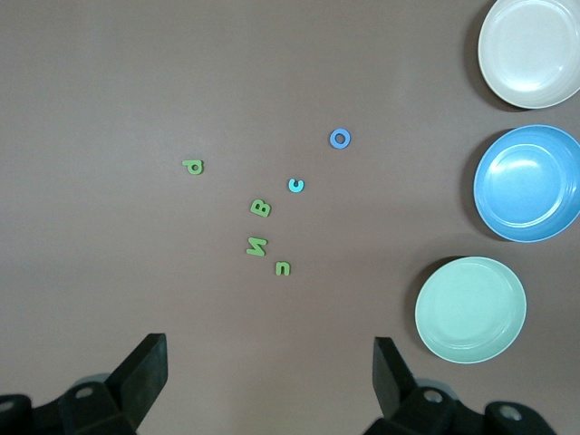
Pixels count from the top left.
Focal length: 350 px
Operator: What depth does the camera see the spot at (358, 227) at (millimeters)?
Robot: 620
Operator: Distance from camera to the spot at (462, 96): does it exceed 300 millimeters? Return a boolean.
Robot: true
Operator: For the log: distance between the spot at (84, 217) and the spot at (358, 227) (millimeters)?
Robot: 483
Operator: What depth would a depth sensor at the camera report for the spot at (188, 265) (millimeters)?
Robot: 628
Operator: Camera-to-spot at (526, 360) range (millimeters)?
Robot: 655
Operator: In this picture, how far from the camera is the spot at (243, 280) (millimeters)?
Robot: 632
